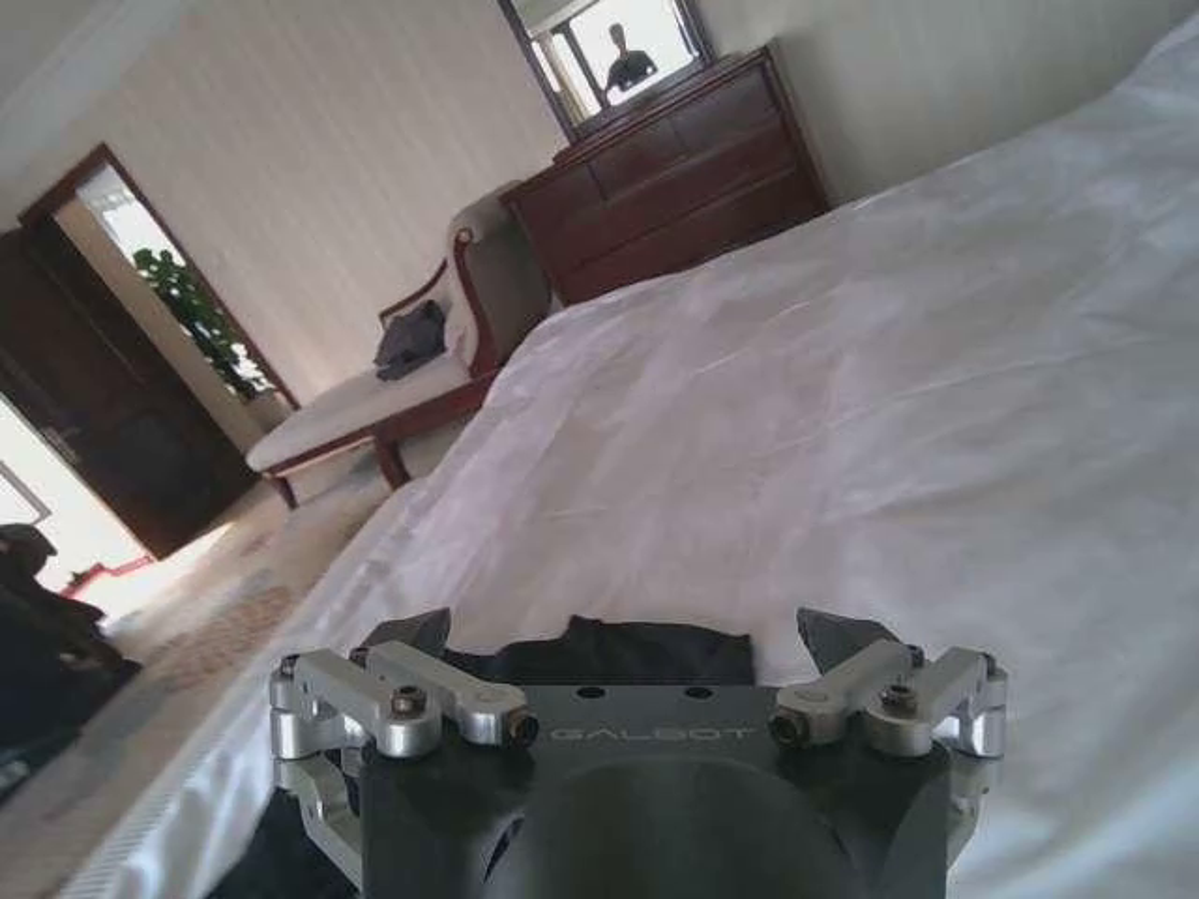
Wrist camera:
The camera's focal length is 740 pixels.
Prompt: How far away from the viewer does the dark cloth at (414,338) sit, in feet? Format: JSON
Response: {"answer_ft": 11.1}

Prompt: Camera distance of the dark shirt at (634,66), in feet? Format: JSON
Response: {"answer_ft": 10.0}

Prompt: Hey, how wide's the dark cloth at (414,338), in feet? Format: JSON
Response: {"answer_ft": 1.3}

